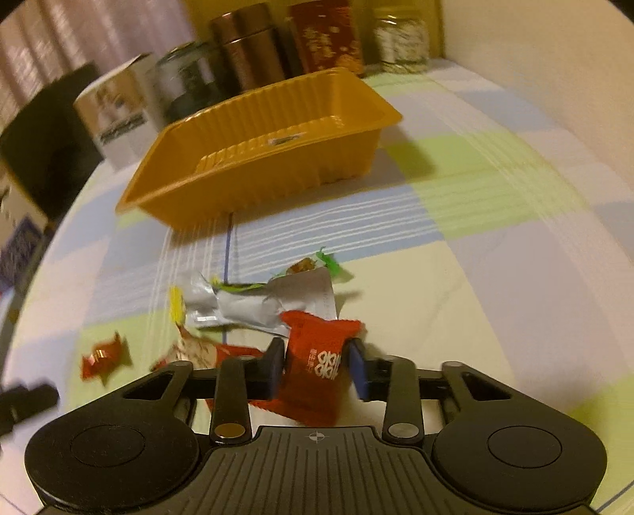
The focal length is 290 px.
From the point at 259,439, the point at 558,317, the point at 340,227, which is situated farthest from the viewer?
the point at 340,227

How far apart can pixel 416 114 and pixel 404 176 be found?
0.481ft

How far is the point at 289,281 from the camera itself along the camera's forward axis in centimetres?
17.9

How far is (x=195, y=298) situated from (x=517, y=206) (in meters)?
0.268

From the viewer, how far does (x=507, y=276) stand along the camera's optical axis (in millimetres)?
173

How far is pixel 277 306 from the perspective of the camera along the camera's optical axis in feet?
0.586

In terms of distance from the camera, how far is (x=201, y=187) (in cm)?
23.3

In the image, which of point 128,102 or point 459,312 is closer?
point 459,312

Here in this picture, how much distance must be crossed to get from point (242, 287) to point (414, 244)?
0.124 m

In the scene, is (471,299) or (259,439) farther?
(471,299)

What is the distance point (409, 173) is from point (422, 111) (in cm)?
15.7

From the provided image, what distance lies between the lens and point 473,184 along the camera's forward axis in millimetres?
233

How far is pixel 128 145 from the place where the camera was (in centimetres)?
42.1

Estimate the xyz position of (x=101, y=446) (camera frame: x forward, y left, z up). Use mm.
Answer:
(41, 45, -36)

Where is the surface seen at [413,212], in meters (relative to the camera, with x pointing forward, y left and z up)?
(0.227, -0.077, 0.050)

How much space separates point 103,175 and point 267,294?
55.1 cm

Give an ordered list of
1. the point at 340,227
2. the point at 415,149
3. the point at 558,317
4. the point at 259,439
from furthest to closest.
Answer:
the point at 415,149 → the point at 340,227 → the point at 558,317 → the point at 259,439

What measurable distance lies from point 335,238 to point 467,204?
0.116 metres

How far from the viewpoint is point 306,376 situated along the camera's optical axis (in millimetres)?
132

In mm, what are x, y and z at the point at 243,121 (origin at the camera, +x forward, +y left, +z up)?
(356, 101, 207)

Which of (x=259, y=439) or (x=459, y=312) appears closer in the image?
(x=259, y=439)

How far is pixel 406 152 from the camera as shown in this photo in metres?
0.281

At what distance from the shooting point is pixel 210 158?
0.372 metres
